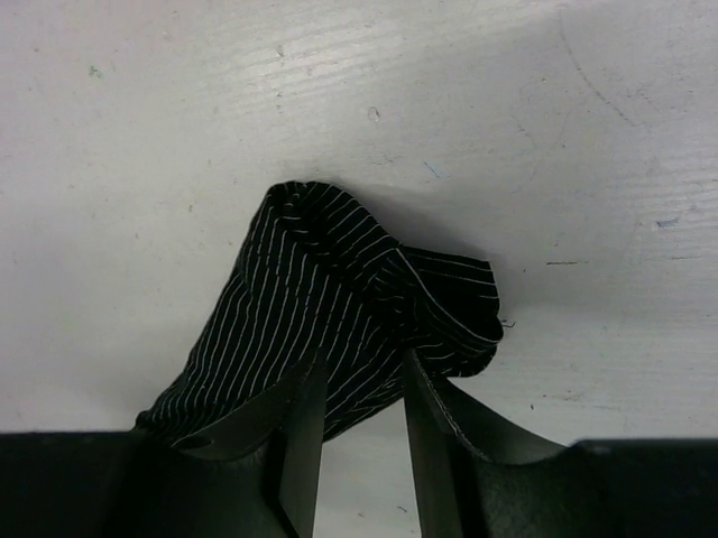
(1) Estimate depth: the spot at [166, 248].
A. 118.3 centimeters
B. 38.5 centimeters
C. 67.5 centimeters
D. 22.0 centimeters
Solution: D
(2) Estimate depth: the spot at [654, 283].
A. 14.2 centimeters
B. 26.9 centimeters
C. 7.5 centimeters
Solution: A
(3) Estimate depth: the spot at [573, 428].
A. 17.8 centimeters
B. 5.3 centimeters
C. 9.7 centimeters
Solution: A
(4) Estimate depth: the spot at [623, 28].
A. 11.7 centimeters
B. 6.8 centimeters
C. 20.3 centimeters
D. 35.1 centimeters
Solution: A
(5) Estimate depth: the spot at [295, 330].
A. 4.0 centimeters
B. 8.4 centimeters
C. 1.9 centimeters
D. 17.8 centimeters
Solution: D
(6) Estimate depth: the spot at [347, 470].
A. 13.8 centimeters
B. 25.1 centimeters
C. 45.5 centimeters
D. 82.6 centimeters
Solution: B
